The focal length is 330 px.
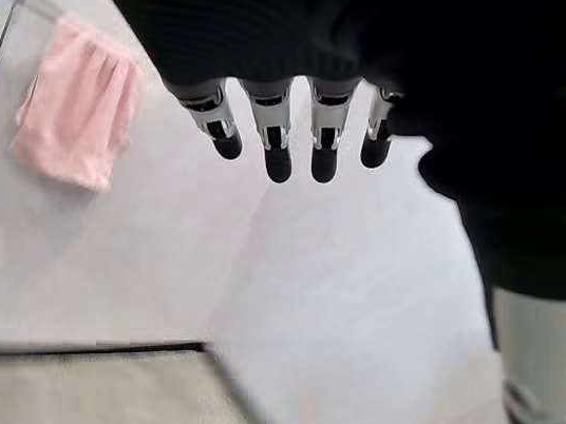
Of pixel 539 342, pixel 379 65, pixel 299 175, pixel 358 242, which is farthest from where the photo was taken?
pixel 299 175

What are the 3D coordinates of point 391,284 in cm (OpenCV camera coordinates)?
(28.3, 18.9, 83.1)

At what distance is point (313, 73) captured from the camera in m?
0.099

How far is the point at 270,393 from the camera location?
3.190 feet

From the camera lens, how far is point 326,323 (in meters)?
0.923

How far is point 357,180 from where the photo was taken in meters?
1.033

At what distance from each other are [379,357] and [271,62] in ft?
2.726

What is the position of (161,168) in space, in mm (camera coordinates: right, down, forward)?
(-379, -136, 1071)

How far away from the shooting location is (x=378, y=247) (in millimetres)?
896

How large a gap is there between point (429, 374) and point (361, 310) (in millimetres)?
225

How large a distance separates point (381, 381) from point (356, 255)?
0.333 metres

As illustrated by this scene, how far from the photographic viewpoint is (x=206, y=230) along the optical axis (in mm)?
1238

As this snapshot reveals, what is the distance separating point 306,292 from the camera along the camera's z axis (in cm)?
101.1

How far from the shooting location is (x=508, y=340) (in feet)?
0.309

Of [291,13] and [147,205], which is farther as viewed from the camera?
[147,205]

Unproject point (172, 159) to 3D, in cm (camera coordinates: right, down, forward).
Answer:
(-34.7, -16.4, 108.2)

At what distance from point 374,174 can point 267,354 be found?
0.662 meters

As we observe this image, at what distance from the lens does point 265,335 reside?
1.069 metres

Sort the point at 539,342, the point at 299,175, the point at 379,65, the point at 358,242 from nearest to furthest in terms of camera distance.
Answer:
the point at 379,65 → the point at 539,342 → the point at 358,242 → the point at 299,175

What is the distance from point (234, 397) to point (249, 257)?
1.561ft

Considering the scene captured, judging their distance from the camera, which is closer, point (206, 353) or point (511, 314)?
point (511, 314)

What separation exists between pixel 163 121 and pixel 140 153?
4.53 inches

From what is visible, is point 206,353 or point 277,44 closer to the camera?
point 277,44
